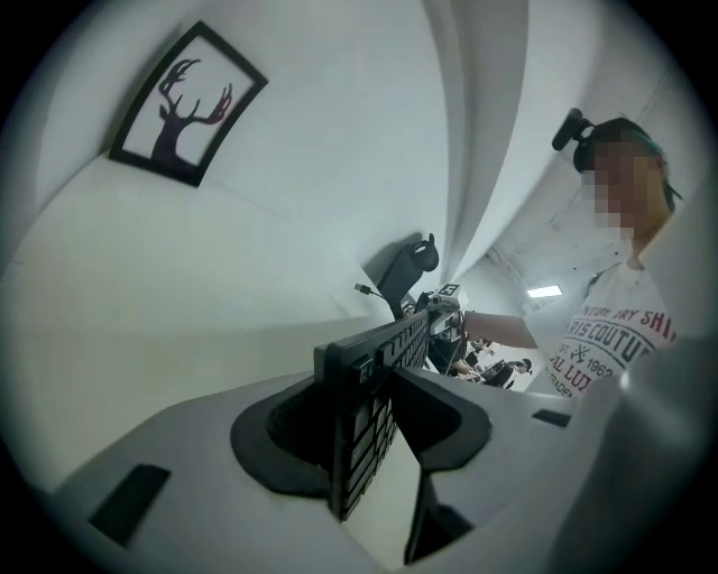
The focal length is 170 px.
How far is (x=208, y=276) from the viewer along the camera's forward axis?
13.8 cm

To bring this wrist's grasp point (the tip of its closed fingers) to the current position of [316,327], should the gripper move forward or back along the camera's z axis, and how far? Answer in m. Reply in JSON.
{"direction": "forward", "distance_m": 0.123}

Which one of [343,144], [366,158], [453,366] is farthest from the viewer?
[453,366]

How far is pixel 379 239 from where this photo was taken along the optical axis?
2.484 ft

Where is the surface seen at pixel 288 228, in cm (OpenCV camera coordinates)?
(-17.6, -14.4, 38.8)

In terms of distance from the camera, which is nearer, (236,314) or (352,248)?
(236,314)

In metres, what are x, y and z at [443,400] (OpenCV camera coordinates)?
(0.039, 0.054, 0.066)

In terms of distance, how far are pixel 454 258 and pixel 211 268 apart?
7.484 ft

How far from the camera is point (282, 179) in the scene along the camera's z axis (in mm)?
312

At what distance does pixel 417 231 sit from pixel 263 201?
81.8 centimetres

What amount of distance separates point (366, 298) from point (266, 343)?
1.224 ft

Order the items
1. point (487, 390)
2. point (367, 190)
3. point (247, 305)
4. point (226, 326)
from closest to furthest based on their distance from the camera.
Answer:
point (487, 390) → point (226, 326) → point (247, 305) → point (367, 190)

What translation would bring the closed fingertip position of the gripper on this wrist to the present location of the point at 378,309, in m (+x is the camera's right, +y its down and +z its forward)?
(0.049, 0.021, 0.415)

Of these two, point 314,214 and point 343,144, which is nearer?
point 343,144

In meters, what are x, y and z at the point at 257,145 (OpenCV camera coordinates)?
(-0.186, -0.257, 0.226)

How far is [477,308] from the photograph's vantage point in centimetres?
402.5

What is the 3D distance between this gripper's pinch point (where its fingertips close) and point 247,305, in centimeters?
14.2

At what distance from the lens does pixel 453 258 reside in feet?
6.551

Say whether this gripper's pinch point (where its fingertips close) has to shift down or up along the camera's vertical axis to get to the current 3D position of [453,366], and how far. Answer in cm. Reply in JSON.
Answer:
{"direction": "down", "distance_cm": 57.2}

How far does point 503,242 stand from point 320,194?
450.3 centimetres

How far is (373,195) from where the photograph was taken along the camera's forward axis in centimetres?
50.9

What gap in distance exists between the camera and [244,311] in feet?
0.501

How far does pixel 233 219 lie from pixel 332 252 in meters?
0.333

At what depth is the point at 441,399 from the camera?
6.7 cm

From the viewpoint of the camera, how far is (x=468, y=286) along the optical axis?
420.3cm

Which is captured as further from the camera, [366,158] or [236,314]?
[366,158]

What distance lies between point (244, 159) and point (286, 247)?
0.621 feet
